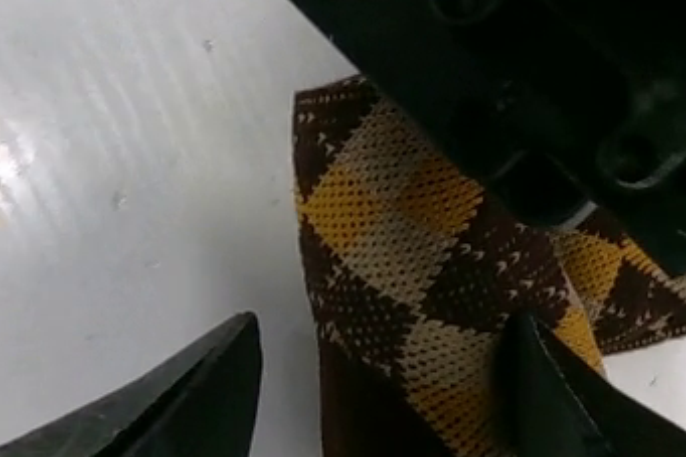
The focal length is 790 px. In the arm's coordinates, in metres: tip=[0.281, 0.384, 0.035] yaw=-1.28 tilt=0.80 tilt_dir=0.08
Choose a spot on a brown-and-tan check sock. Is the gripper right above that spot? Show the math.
Brown-and-tan check sock: pixel (419, 268)
Going straight down, the gripper lands at: (382, 337)
Offset right in the image ≈ 0.002 m
Offset up in the image ≈ 0.015 m
Image right, in the arm's axes = (cos(yaw), sin(yaw)) = (cos(-1.28), sin(-1.28)) = (0.287, -0.958)
Image up, in the arm's axes = (-sin(yaw), cos(yaw)) = (0.958, 0.287)
Move = offset right × image right + offset up × image up = 0.002 × (0.287, -0.958) + 0.015 × (0.958, 0.287) = (0.015, 0.002) m
Goal = tip + move = (0.281, 0.384) + (0.015, 0.002) = (0.296, 0.386) m
Distance to move = √(0.015² + 0.002²) = 0.015 m
Lined up (within 0.02 m)? 0.015 < 0.02, so yes
